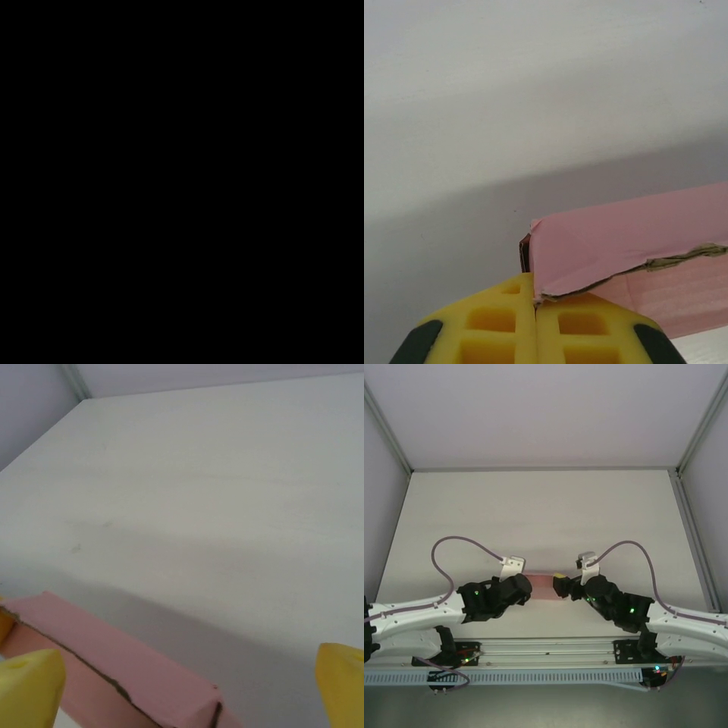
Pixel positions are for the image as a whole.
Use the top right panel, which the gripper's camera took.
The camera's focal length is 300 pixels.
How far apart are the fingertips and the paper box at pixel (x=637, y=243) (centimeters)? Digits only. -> 3.3
